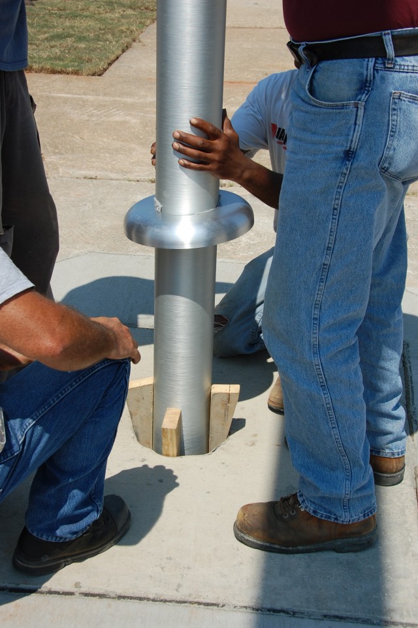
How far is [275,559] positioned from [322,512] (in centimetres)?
19

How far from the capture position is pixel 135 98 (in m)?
6.45

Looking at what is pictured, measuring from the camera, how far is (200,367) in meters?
2.35

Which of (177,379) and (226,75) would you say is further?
(226,75)

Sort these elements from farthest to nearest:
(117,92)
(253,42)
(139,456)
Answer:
(253,42) > (117,92) > (139,456)

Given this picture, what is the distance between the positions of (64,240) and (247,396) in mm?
1662

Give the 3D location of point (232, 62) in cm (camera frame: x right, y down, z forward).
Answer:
(25, -265, 768)

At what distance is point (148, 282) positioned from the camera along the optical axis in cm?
362

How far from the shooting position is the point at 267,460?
8.02 feet

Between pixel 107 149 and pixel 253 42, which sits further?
pixel 253 42

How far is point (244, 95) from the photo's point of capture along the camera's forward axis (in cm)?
649

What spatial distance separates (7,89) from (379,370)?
1556mm

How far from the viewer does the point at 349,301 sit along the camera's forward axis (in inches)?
72.2

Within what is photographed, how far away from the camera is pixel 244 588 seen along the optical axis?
6.39 feet

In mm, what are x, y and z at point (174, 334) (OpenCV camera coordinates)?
(-108, 65, 2264)

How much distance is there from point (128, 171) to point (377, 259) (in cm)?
323

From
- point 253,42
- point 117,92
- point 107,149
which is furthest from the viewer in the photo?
point 253,42

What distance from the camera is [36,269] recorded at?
2.86 meters

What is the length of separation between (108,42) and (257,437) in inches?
268

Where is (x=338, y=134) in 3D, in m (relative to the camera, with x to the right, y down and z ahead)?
(0.30, -0.41, 1.69)

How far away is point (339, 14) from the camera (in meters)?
1.64

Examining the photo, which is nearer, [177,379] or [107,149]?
[177,379]

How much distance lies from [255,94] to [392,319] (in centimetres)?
104
